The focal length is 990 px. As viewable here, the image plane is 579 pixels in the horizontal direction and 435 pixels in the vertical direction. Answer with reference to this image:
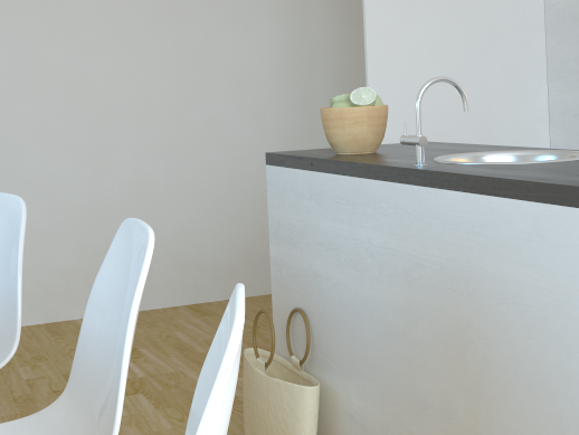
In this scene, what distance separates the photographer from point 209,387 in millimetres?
1373

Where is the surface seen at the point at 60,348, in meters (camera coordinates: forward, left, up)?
(4.70, 1.06, -0.60)

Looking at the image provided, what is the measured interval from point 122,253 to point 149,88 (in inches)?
132

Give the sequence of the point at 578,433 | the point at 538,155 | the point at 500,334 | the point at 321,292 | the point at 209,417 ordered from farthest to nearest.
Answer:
the point at 321,292 → the point at 538,155 → the point at 500,334 → the point at 578,433 → the point at 209,417

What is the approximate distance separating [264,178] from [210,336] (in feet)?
3.80

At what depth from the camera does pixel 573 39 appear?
4466 mm

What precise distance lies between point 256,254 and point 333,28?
1.38 meters

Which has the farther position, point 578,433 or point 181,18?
point 181,18

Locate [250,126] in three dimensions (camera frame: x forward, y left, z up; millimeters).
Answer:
(5562, 218, 511)

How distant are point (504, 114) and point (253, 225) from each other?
5.48 ft

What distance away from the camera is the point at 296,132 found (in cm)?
567

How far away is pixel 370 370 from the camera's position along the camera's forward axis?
2653mm

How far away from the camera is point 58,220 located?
5.20m

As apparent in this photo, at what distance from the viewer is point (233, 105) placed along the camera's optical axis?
551 cm

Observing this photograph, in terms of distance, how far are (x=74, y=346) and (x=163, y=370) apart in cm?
68

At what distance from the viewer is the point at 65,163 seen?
519 centimetres

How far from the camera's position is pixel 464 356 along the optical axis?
2.21 metres

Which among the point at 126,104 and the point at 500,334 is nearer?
the point at 500,334

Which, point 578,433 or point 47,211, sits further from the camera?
point 47,211

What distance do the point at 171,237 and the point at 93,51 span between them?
1091 mm

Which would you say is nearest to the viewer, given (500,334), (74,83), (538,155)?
(500,334)

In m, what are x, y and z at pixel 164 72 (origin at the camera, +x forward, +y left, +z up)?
(5.34, 0.68, 0.79)

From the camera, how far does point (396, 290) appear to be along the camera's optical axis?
248cm
